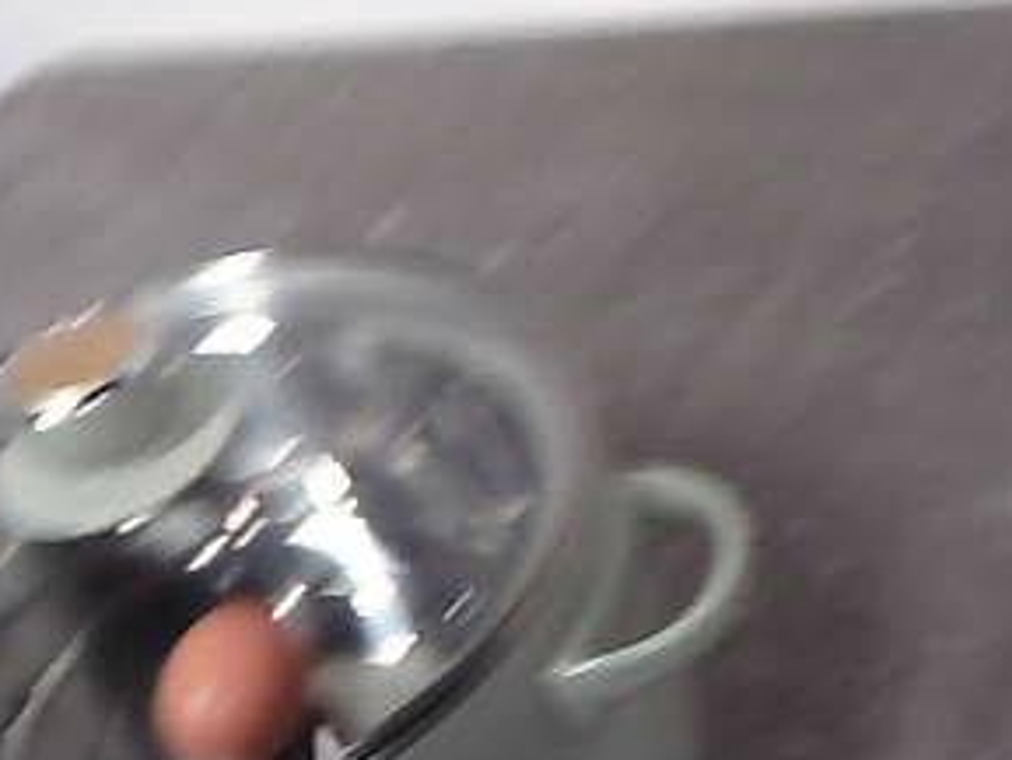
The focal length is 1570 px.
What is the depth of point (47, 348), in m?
0.423
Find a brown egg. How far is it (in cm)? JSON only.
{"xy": [236, 677], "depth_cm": 46.2}
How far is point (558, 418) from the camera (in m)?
0.408
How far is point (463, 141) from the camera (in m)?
0.826
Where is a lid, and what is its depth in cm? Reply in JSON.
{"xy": [337, 446], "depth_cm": 51.0}
